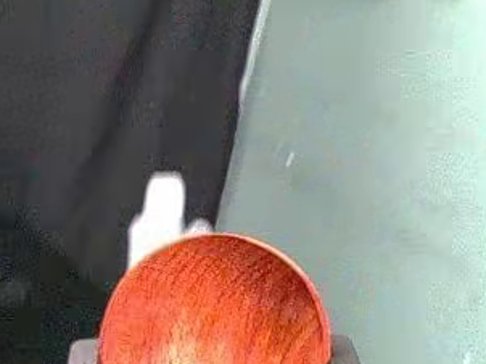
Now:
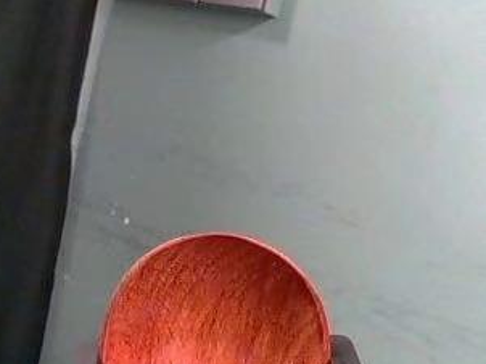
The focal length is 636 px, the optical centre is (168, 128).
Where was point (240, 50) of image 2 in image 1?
[411, 7]
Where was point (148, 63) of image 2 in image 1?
[317, 18]
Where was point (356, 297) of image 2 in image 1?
out of view
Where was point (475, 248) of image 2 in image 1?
out of view
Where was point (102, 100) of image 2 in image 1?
[270, 51]
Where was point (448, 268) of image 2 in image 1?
out of view
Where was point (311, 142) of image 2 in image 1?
[478, 93]
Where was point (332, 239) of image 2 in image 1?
out of view
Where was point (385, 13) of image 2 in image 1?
out of view
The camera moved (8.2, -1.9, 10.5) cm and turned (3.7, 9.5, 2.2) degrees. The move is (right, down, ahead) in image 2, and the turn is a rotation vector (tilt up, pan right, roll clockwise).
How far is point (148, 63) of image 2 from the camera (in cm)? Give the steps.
In image 1: (317, 18)
Lens distortion: small
With the camera's turn undone = (317, 18) rotated by (-3.7, -9.5, -2.2) degrees = (205, 59)
Parallax in x = 205 - 148 = 57 px
Pixels from centre = 205 - 168 = 37 px
Depth = (focal length · move right - pixels from centre · move ahead) / parallax = (636 · 8.2 - 37 · 10.5) / 57 = (5215.2 - 388.5) / 57 = 4826.7 / 57 = 84.7 cm
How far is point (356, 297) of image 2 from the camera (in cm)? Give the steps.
In image 1: out of view, so can't triangulate
Depth by eye ≈ 65.5 cm
